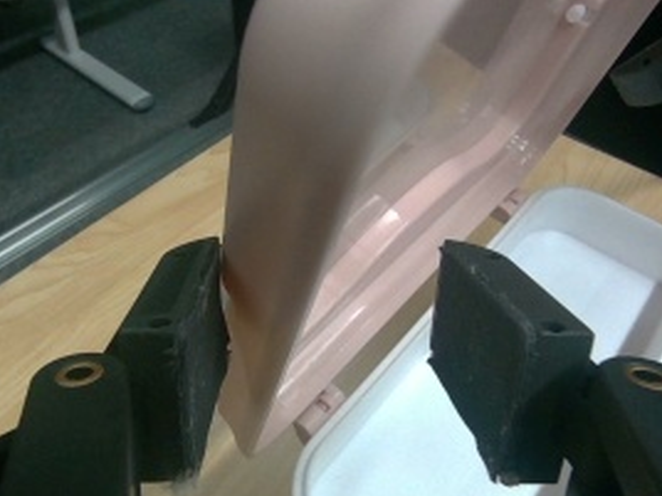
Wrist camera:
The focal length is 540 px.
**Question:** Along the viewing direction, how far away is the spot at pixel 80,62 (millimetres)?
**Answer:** 1586 millimetres.

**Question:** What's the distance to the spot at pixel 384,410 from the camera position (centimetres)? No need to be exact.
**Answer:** 22 centimetres.

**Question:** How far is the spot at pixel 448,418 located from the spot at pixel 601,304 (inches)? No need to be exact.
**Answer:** 4 inches.

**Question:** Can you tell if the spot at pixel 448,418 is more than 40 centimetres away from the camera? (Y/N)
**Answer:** N.

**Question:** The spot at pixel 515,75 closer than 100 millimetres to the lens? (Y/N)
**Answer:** N.

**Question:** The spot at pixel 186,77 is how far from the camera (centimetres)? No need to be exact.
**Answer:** 166 centimetres.

